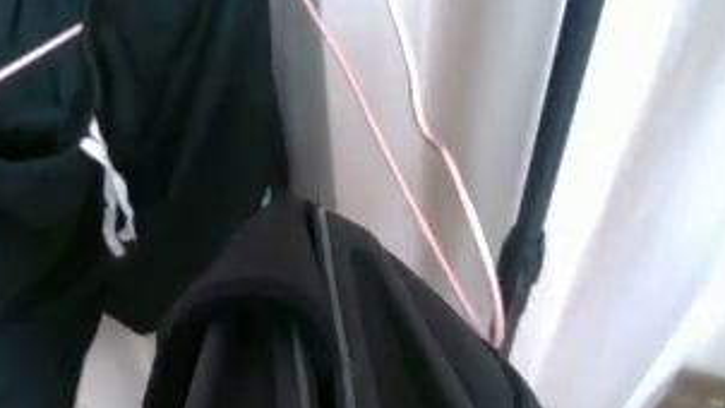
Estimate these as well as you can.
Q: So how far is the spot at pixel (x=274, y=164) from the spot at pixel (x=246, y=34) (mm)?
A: Approx. 178 millimetres
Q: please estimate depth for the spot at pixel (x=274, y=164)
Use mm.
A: Approx. 810 millimetres
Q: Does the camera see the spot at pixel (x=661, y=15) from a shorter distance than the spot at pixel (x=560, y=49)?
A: No
